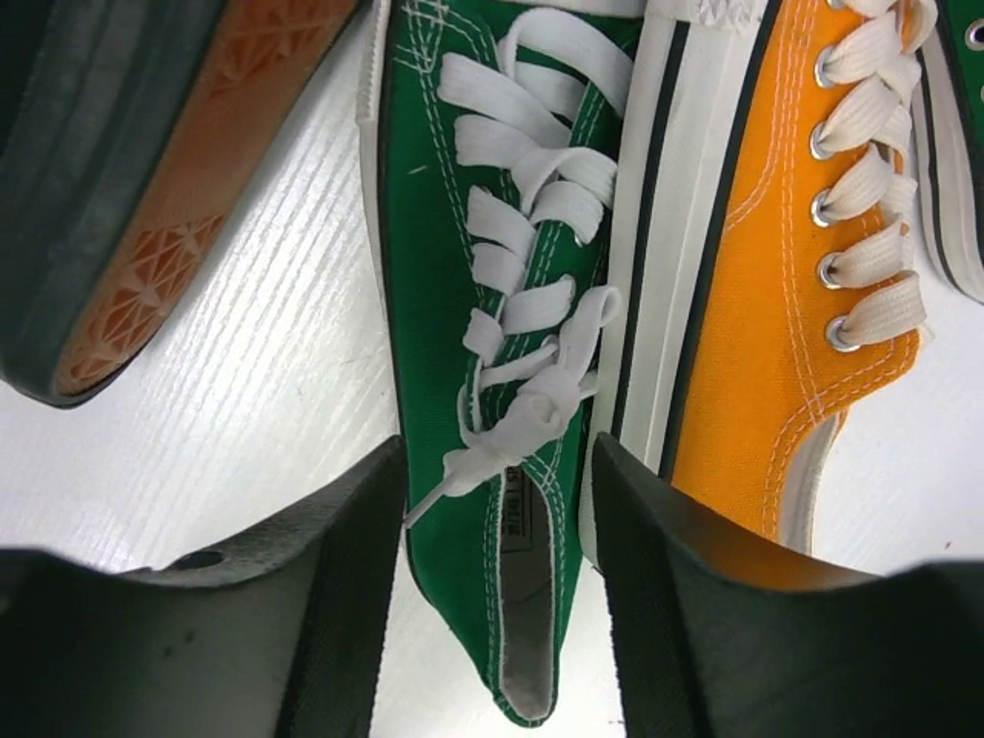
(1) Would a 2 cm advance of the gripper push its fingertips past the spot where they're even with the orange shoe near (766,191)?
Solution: no
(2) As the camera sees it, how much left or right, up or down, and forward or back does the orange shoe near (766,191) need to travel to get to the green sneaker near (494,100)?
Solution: left: 6.7 cm, up: 2.3 cm and forward: 0.3 cm
